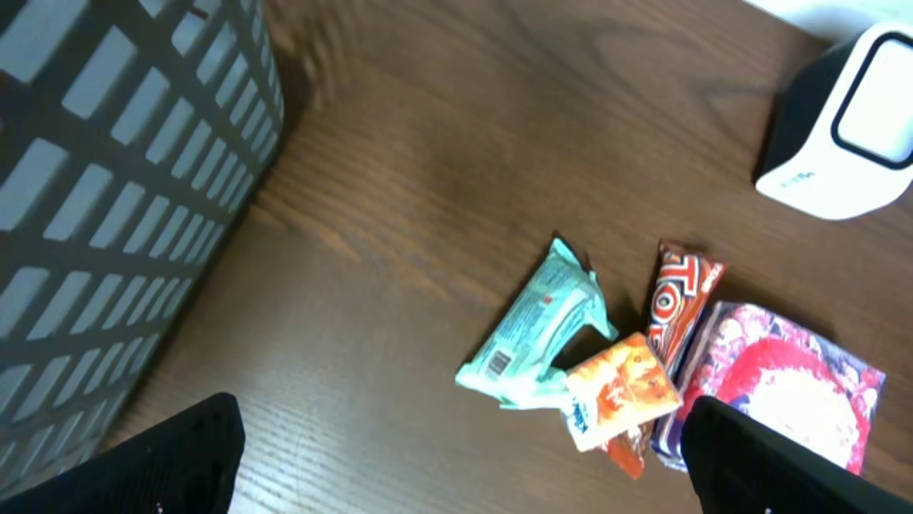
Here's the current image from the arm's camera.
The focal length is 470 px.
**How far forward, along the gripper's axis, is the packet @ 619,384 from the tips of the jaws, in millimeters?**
164 mm

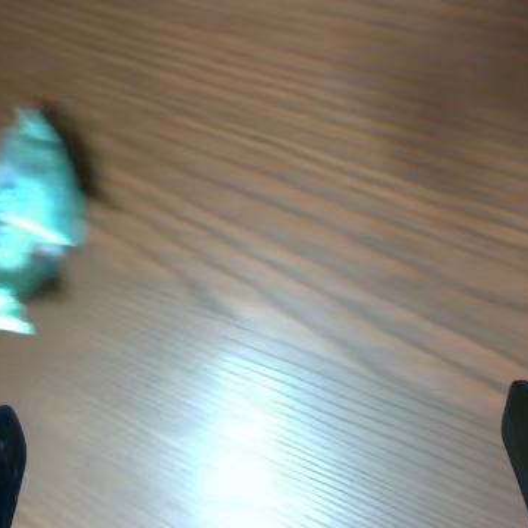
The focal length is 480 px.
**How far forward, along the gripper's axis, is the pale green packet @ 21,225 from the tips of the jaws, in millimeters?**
147 mm

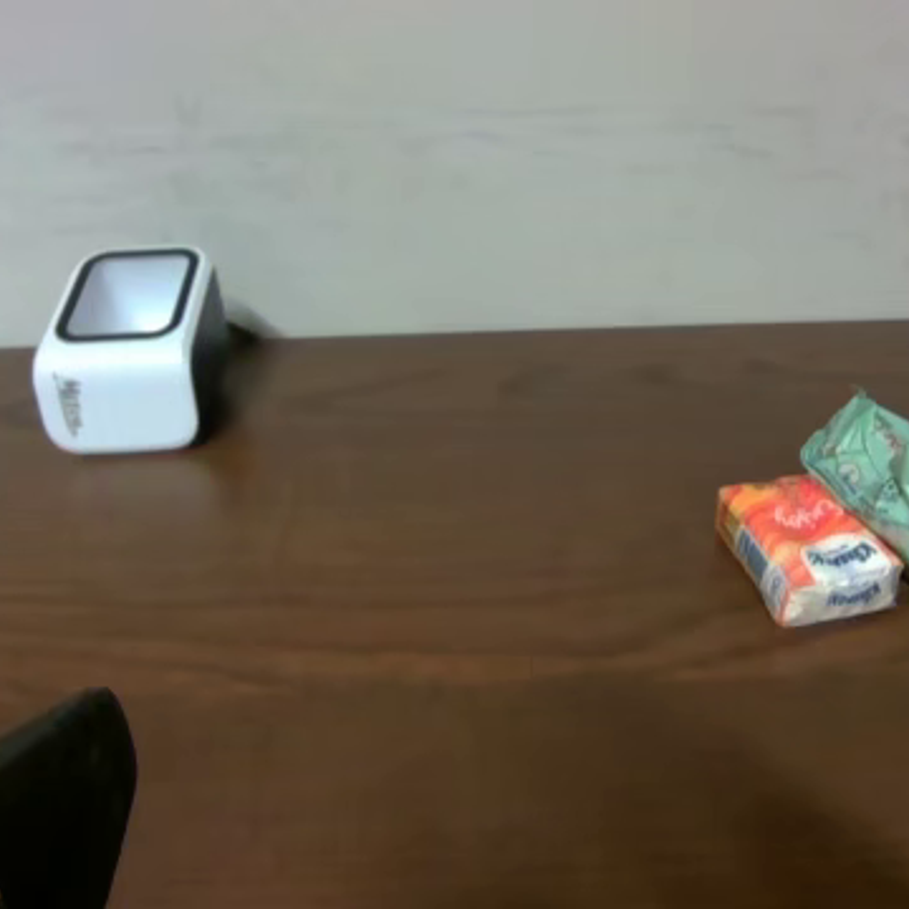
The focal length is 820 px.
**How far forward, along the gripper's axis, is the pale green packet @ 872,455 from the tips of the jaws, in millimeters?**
270 mm

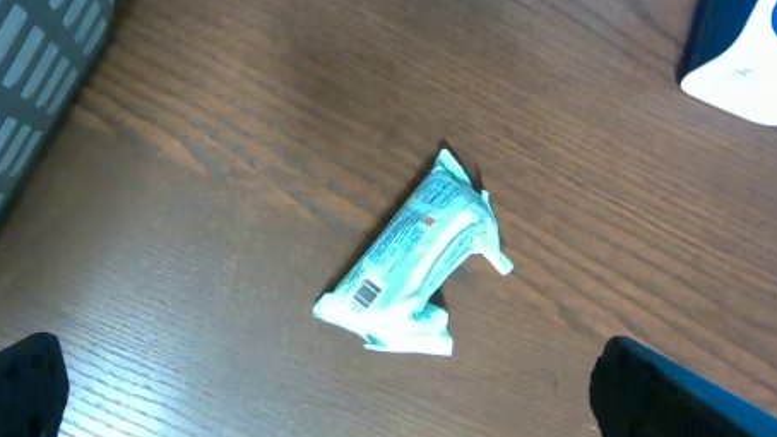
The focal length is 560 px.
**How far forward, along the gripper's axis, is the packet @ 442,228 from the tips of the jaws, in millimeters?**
198 mm

